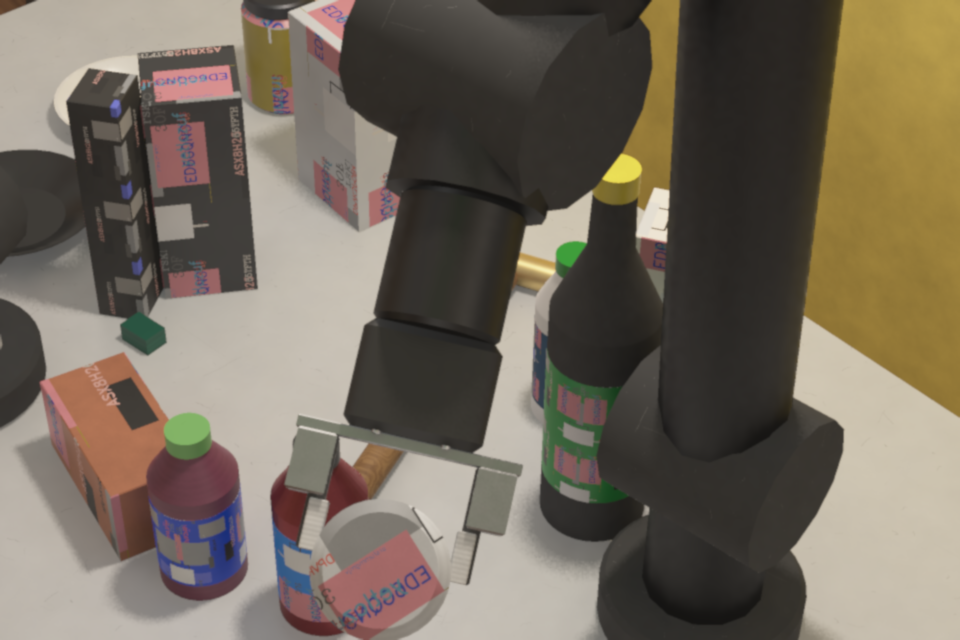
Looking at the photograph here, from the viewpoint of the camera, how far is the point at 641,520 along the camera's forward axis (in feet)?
4.307

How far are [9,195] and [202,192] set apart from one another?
6.28 inches

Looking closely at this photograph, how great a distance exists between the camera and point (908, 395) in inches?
57.55

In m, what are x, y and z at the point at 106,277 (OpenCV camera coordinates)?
(-0.293, -0.033, 1.491)

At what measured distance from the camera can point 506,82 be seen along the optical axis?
880 mm

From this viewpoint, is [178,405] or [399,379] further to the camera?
[178,405]

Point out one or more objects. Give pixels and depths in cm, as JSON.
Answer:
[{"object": "jar", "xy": [380, 570], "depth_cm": 84.6}, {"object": "bottle", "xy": [595, 360], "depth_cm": 123.0}]

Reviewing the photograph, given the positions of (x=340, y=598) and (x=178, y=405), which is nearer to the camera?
(x=340, y=598)

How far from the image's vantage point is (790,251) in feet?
3.382

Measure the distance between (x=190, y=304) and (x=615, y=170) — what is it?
486 mm

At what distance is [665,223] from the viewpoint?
1357mm

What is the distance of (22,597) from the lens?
129.9 centimetres

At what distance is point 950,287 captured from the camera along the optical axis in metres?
1.715

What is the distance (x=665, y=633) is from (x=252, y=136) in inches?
26.70

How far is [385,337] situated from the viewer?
91.1 cm

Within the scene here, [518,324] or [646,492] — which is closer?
[646,492]

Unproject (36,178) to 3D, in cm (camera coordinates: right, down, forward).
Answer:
(-38.3, -12.2, 164.0)

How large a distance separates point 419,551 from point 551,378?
0.434m
